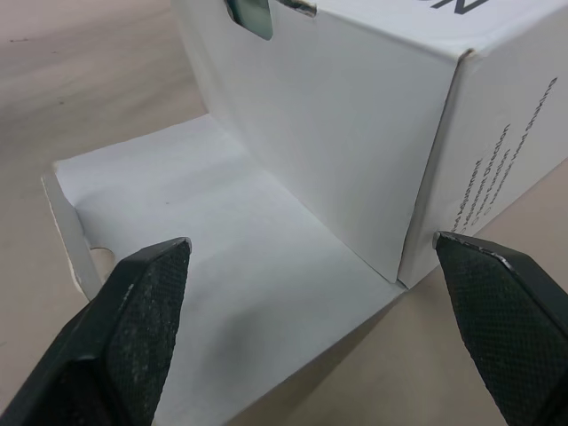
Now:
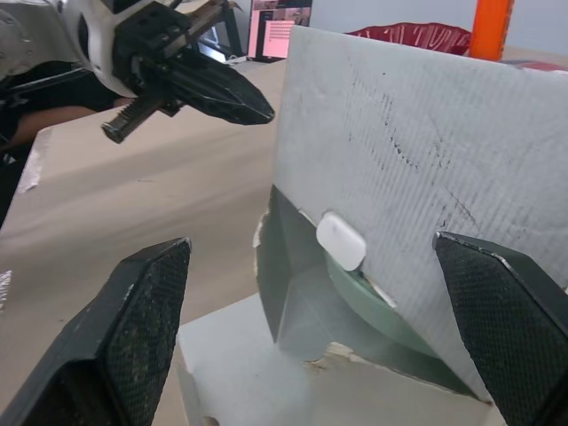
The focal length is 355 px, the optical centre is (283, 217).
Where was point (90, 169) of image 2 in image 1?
out of view
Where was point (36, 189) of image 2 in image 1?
out of view
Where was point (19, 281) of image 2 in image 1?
out of view
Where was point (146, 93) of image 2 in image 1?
out of view
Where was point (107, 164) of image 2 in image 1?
out of view
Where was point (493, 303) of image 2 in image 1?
on the gripper
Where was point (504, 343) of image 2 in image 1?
on the gripper
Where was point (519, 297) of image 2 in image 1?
on the gripper
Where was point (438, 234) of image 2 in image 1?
on the gripper
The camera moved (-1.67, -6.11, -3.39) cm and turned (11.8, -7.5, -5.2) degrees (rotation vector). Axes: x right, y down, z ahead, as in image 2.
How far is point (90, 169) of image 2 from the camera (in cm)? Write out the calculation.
In image 1: out of view, so can't triangulate
Estimated depth ≈ 44.3 cm
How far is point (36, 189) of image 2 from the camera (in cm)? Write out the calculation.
In image 1: out of view, so can't triangulate
Estimated depth ≈ 41.5 cm
